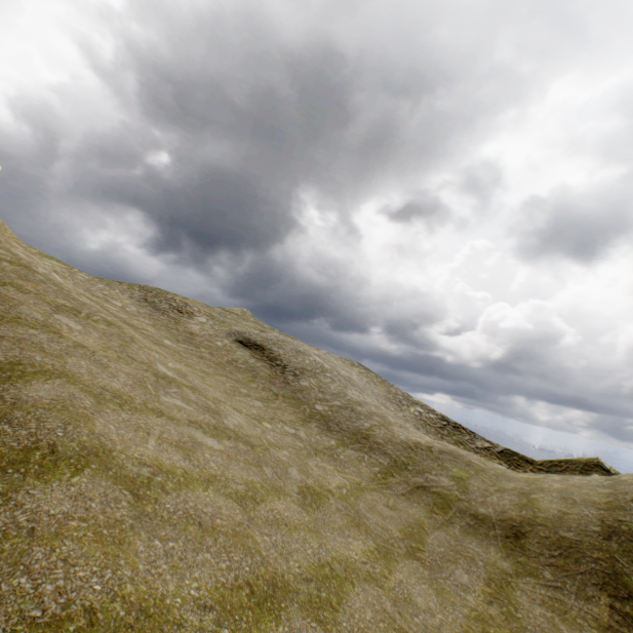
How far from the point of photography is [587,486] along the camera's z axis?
1717 cm

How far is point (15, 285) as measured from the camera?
1210cm

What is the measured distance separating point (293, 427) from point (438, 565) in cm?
1009

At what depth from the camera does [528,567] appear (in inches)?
474

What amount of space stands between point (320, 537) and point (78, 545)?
6.77m

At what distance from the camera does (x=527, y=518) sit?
47.8 ft

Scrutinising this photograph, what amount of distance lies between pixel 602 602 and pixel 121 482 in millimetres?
15304

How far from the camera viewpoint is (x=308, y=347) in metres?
40.1

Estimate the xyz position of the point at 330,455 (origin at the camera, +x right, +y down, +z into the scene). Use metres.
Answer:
(0.77, 7.56, 17.73)

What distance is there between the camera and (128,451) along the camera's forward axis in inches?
291

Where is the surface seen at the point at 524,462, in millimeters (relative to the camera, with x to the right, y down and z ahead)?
(23179, 16353, 36695)

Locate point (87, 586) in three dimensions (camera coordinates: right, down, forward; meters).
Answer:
(-3.15, 3.72, 4.45)

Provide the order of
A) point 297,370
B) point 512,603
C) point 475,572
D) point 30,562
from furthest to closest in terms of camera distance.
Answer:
point 297,370 > point 475,572 > point 512,603 > point 30,562

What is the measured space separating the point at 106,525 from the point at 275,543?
428cm

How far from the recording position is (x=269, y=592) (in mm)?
6608

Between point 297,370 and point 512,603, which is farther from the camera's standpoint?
point 297,370

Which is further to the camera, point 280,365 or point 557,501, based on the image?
point 280,365

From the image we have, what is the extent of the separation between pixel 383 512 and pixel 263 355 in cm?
1967

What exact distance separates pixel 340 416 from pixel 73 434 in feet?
59.3

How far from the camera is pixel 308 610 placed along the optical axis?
269 inches

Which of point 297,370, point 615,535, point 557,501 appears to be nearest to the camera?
point 615,535

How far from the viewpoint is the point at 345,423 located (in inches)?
867

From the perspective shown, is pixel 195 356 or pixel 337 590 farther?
pixel 195 356
